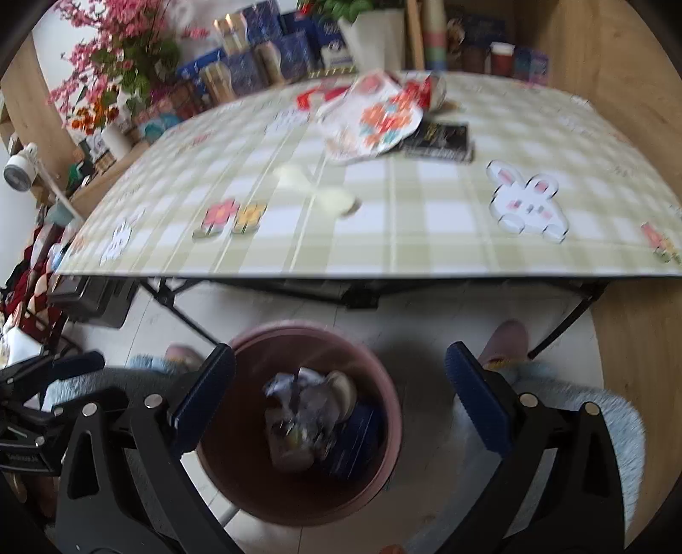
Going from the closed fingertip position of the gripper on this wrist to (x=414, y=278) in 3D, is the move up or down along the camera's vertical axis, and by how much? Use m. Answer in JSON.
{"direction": "up", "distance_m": 0.034}

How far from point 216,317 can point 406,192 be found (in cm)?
76.2

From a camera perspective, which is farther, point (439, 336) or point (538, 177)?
point (439, 336)

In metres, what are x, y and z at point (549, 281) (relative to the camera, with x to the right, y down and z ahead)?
(0.140, 0.006, 0.136)

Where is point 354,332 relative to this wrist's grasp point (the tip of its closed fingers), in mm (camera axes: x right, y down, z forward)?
(34, 118, 543)

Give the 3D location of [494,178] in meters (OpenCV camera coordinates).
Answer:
(0.136, -0.084, 0.193)

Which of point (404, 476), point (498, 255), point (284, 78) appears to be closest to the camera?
point (498, 255)

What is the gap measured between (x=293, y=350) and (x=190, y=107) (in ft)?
2.902

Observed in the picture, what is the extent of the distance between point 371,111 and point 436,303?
1.790ft

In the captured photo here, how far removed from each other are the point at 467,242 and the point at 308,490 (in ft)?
1.269

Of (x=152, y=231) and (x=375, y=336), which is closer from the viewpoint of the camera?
(x=152, y=231)

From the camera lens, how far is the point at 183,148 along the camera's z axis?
0.412 metres

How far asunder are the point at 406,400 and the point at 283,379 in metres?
0.318

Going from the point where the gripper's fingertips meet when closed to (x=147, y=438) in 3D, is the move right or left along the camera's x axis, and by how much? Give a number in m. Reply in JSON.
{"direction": "left", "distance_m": 0.053}

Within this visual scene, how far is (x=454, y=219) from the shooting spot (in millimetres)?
174

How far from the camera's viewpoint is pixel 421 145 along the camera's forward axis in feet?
0.701

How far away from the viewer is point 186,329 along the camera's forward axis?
2.509 ft

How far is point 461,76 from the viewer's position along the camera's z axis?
1.345 ft

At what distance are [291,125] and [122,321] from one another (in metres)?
1.100

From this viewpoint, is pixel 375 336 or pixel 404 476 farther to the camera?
pixel 375 336

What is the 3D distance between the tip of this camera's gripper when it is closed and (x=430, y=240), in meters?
0.090

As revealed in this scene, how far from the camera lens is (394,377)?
58.6 centimetres

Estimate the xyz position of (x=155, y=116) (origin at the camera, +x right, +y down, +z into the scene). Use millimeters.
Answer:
(-624, -525, 596)

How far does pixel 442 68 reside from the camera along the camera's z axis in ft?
1.588

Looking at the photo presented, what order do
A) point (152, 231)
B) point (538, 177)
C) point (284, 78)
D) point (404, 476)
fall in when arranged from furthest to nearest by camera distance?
point (284, 78) → point (404, 476) → point (152, 231) → point (538, 177)

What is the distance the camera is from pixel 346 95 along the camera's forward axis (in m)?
0.299

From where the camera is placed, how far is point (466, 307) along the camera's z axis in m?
0.651
